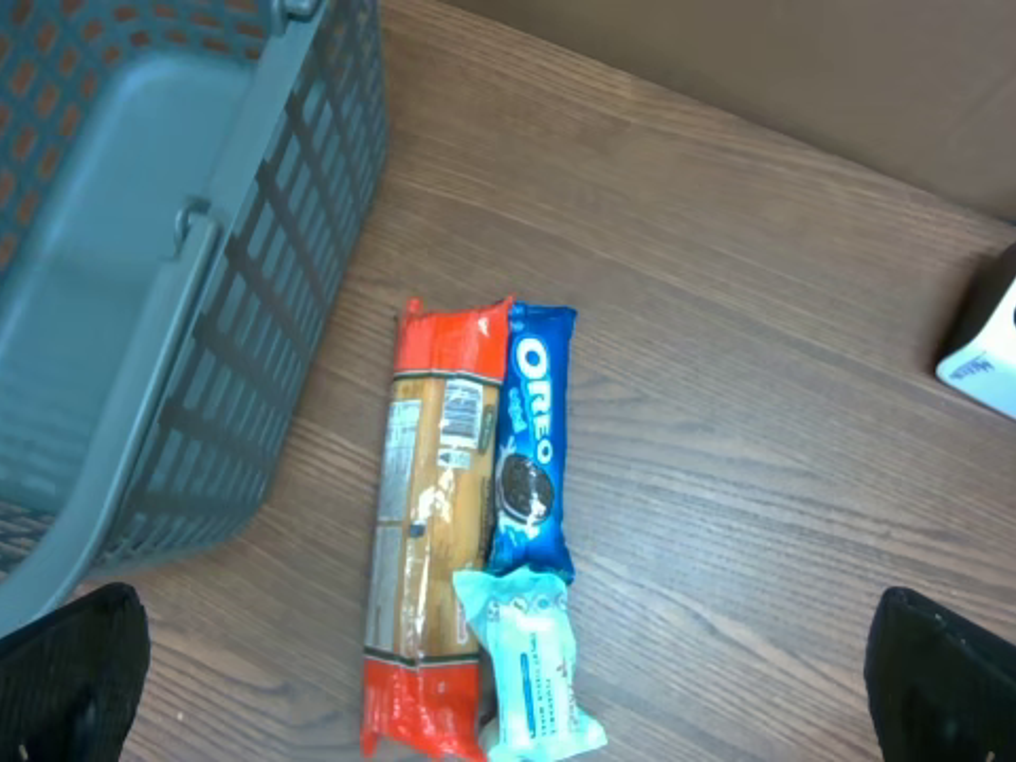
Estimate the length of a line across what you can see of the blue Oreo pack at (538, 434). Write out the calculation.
Real size ≈ 17.8 cm
Edges: (530, 566), (546, 308)
Apparent size = √((546 - 530)² + (566 - 308)²) = 258 px
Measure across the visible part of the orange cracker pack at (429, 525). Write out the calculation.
Real size ≈ 7.2 cm
Edges: (377, 523), (487, 529)
Apparent size = √((487 - 377)² + (529 - 523)²) = 110 px
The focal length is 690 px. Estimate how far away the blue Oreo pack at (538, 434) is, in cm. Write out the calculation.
Depth = focal length · real size / apparent size = 690 · 17.8 / 258 = 47.6 cm
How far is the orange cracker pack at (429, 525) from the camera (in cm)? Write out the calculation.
Depth = focal length · real size / apparent size = 690 · 7.2 / 110 = 45.2 cm
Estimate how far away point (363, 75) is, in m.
0.380
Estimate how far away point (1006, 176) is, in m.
0.509
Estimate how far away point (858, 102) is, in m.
0.508
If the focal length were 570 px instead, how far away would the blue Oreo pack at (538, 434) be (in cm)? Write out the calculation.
Depth = focal length · real size / apparent size = 570 · 17.8 / 258 = 39.3 cm
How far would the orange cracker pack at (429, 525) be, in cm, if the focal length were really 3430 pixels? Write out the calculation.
Depth = focal length · real size / apparent size = 3430 · 7.2 / 110 = 224.5 cm
